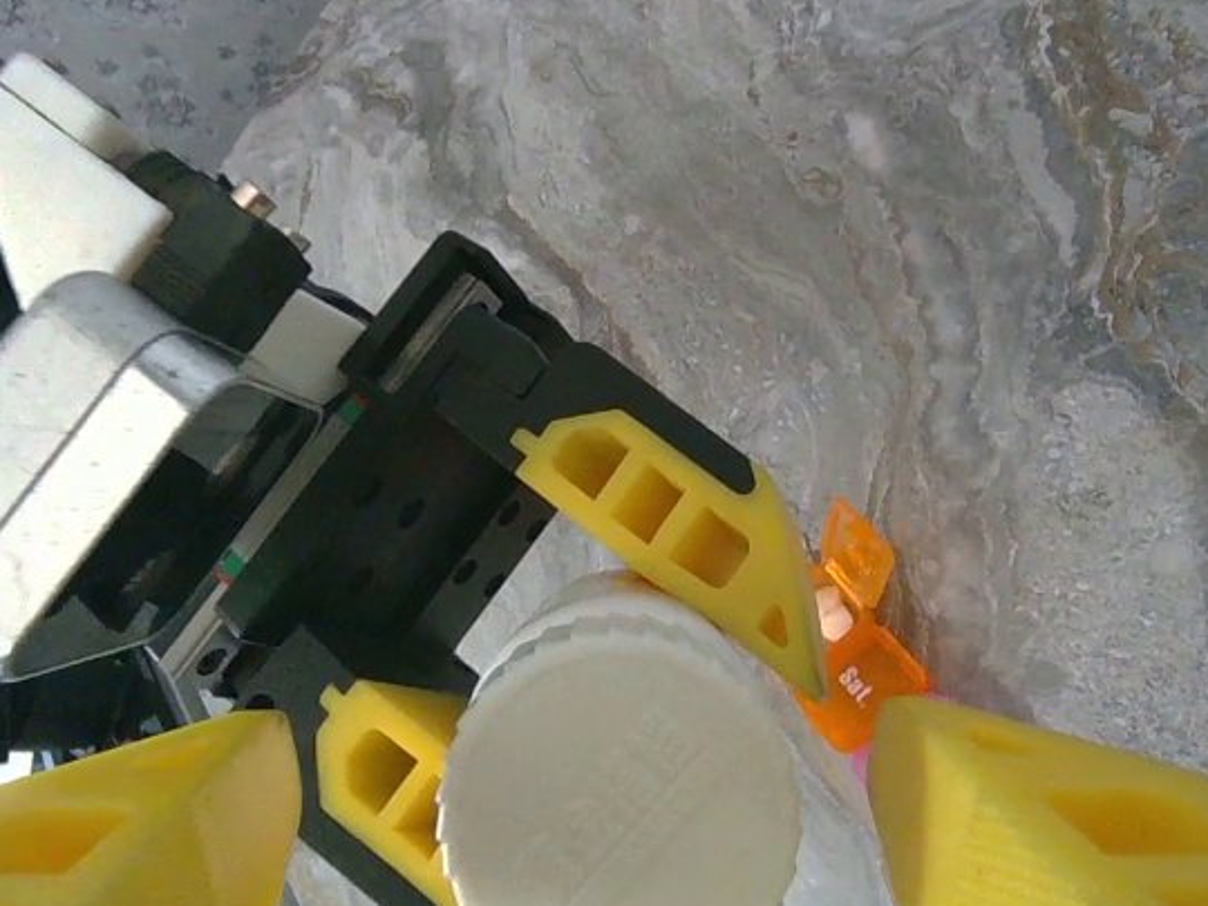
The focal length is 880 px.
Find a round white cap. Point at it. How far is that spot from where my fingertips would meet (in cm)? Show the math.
Where the fingertips would meet: at (583, 745), depth ≈ 9.3 cm
Round white cap: at (623, 795), depth ≈ 9.5 cm
Ahead = object depth - fingertip depth = 9.5 - 9.3 = 0.2 cm
Right of the fingertips ≈ 0.4 cm
Down from the fingertips ≈ 0.6 cm
Distance = √(ahead² + right² + down²) = √(0.2² + 0.4² + 0.6²) = 0.7 cm
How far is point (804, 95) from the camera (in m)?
0.395
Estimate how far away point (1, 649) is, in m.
0.092
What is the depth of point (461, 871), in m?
0.096
